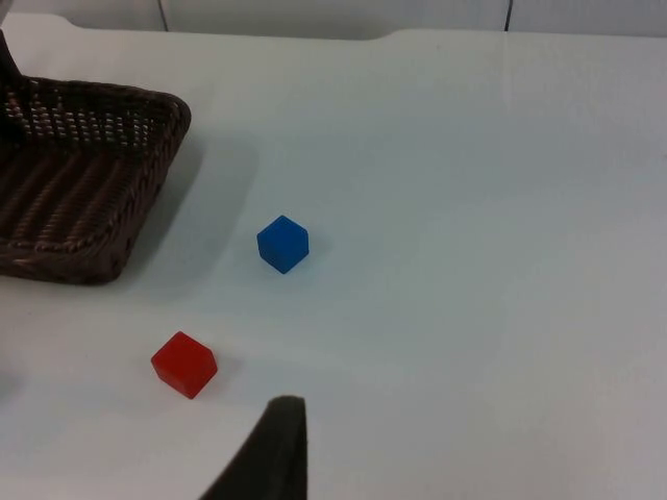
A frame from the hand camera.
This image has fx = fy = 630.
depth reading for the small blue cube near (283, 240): 0.49 metres
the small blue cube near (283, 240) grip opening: 0.04 metres
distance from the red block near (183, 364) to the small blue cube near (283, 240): 0.13 metres
